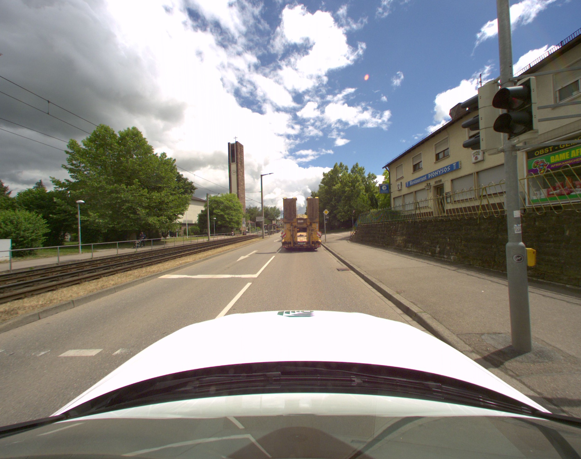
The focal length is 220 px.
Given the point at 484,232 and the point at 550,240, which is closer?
the point at 550,240

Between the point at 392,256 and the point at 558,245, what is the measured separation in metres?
5.06

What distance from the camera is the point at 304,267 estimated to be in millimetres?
8653

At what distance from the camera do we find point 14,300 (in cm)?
573

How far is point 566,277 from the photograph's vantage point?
4422 mm

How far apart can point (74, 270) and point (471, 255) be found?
1614 cm

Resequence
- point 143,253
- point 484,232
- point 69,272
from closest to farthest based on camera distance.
point 484,232 < point 69,272 < point 143,253

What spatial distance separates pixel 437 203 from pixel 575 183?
869 centimetres

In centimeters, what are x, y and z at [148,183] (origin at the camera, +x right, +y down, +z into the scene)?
(-1704, -549, 2687)

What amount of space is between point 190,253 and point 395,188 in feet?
66.7

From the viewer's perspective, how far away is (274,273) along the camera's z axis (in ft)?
24.6

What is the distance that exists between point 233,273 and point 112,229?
87.6 feet

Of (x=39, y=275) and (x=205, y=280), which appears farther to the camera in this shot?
(x=39, y=275)

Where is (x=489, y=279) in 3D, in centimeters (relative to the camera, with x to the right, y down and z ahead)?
(465, 115, 516)

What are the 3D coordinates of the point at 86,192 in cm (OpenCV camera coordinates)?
(-1913, -346, 2096)

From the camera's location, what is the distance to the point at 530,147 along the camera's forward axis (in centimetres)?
249

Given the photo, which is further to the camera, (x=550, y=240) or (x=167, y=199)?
(x=167, y=199)

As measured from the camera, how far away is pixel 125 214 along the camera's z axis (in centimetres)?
2511

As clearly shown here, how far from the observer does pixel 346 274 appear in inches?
287

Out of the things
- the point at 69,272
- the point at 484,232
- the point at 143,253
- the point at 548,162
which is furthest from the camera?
the point at 143,253

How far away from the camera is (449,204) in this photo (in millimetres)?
15371

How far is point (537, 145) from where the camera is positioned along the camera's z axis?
97.1 inches

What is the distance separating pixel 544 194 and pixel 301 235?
1319cm
